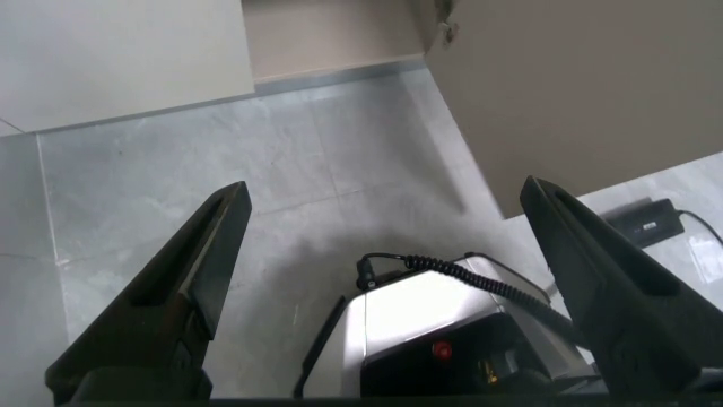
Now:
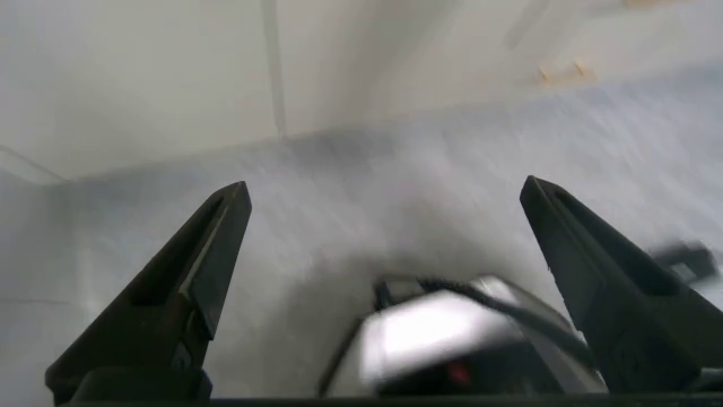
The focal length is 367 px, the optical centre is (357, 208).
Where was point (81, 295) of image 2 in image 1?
[49, 254]
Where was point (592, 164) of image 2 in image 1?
hidden
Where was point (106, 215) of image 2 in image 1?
[72, 173]
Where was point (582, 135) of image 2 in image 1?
hidden
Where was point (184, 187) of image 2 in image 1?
[154, 144]
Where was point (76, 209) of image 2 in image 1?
[38, 165]
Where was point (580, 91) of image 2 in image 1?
hidden
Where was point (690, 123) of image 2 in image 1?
hidden
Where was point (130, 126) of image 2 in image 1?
[89, 70]
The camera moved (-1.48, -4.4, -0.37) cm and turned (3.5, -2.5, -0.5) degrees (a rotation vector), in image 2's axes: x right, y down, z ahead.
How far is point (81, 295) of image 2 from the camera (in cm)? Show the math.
Match in image 1: (49, 254)
Lens distortion: small
With the camera's turn undone = (49, 254) rotated by (-3.5, 2.5, 0.5) degrees = (72, 272)
Parallax in y = 272 - 295 = -23 px
Pixels from centre = 272 - 208 = 64 px
Depth = (focal length · move down - pixels from centre · move ahead) / parallax = (367 · (-4.4) - 64 · (-0.37)) / (-23) = (-1614.8 - (-23.68)) / (-23) = -1591.12 / (-23) = 69.2 cm
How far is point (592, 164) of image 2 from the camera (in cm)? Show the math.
Match in image 1: hidden, so can't triangulate
Estimated depth ≈ 96.3 cm
